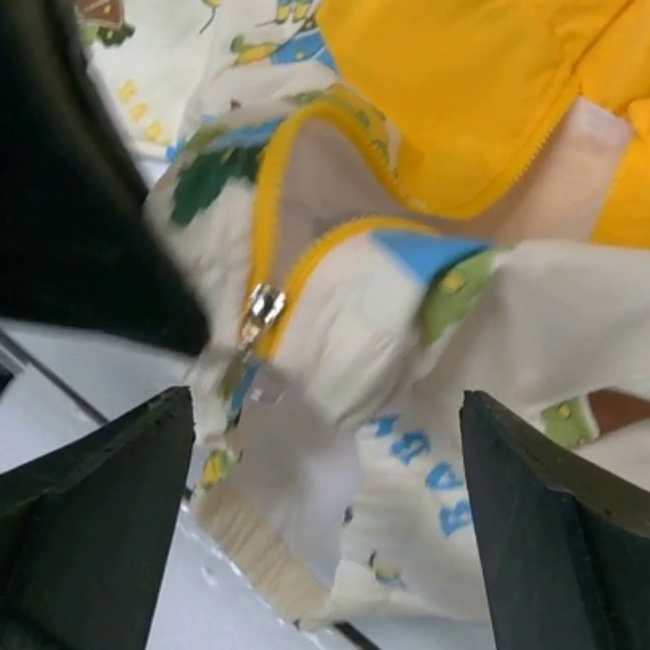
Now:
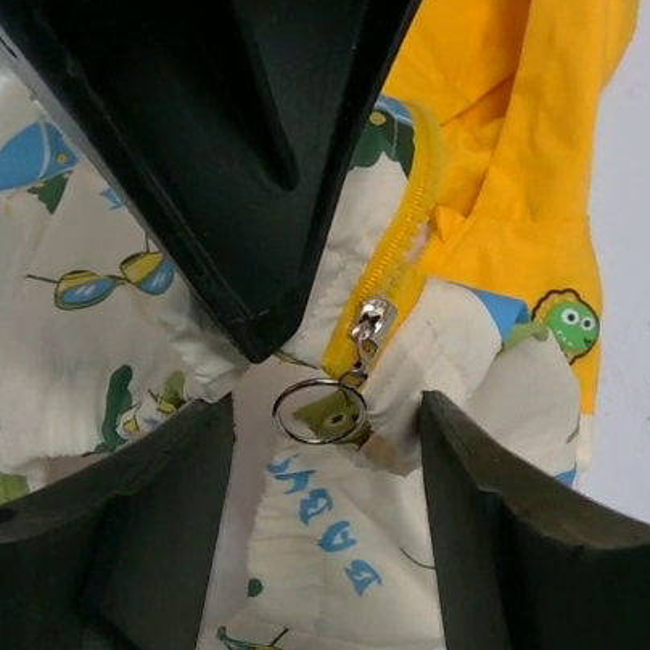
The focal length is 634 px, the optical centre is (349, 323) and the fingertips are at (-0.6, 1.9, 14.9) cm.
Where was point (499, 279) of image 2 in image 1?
out of view
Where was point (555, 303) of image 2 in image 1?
out of view
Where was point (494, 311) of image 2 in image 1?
[414, 259]
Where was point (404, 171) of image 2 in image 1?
[252, 181]
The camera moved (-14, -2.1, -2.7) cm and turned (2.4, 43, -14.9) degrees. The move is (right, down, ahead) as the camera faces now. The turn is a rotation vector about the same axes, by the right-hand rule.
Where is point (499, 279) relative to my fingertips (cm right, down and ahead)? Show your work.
Same point in image 1: out of view, so can't triangulate
Depth ≈ 35.1 cm
Right of the camera = (x − centre x) × depth / focal length = (499 − 349) × 35.1 / 634 = 8.3 cm
Down from the camera = (y − centre y) × depth / focal length = (279 − 323) × 35.1 / 634 = -2.4 cm
Offset = (right, down, depth) − fingertips = (8.3, -2.4, 35.1) − (-0.6, 1.9, 14.9) = (8.9, -4.3, 20.2) cm
Would closing now pinch that exact spot? no
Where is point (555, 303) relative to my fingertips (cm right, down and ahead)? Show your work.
Same point in image 1: out of view, so can't triangulate
Depth ≈ 35.1 cm
Right of the camera = (x − centre x) × depth / focal length = (555 − 349) × 35.1 / 634 = 11.4 cm
Down from the camera = (y − centre y) × depth / focal length = (303 − 323) × 35.1 / 634 = -1.1 cm
Offset = (right, down, depth) − fingertips = (11.4, -1.1, 35.1) − (-0.6, 1.9, 14.9) = (12.0, -3.0, 20.2) cm
Would closing now pinch that exact spot? no
